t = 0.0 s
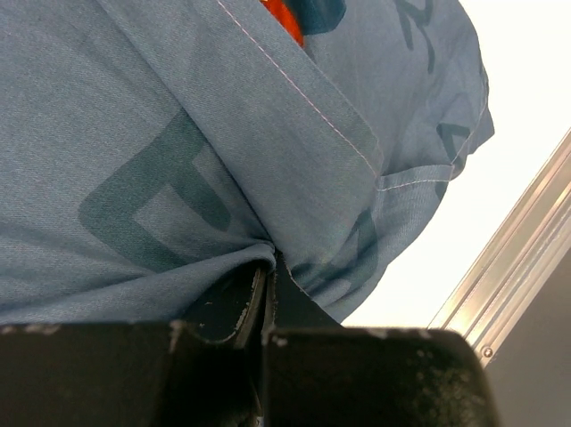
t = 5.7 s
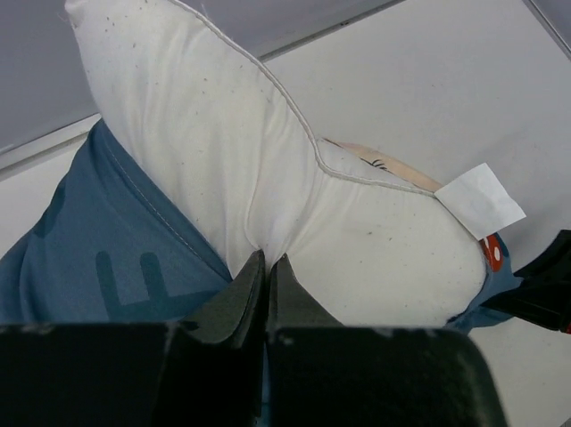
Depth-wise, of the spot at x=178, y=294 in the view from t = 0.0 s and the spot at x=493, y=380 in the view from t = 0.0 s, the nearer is the spot at x=178, y=294 in the view from t = 0.0 s.
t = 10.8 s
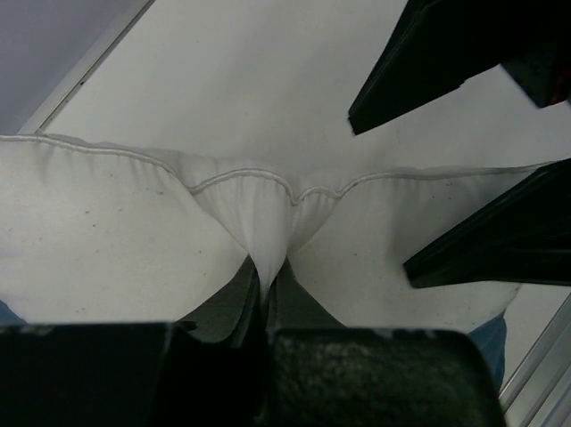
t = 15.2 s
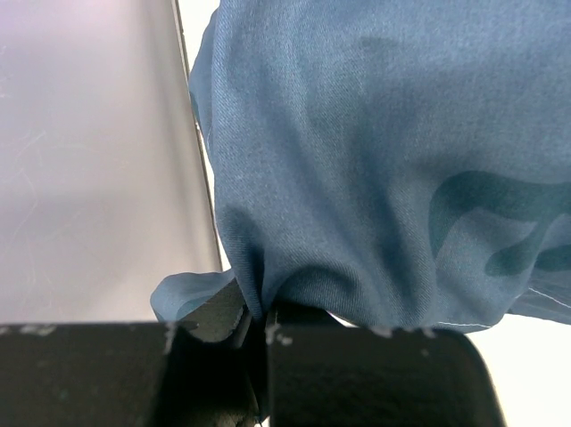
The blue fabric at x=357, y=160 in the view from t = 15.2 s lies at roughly 10.1 cm from the camera.
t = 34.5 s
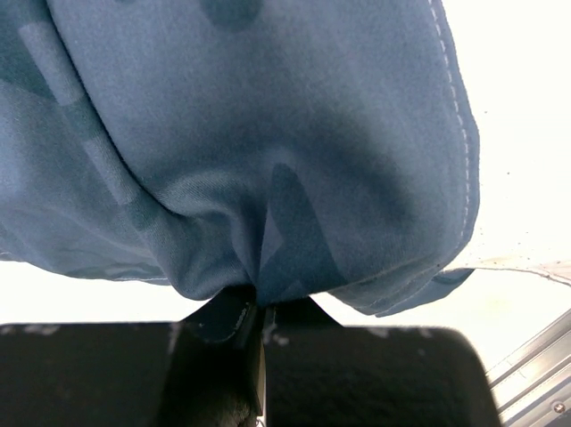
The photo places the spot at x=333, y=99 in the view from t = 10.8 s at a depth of 47.7 cm.
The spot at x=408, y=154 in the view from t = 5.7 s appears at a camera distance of 56.0 cm.
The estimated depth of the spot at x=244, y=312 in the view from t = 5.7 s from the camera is 8.4 cm.
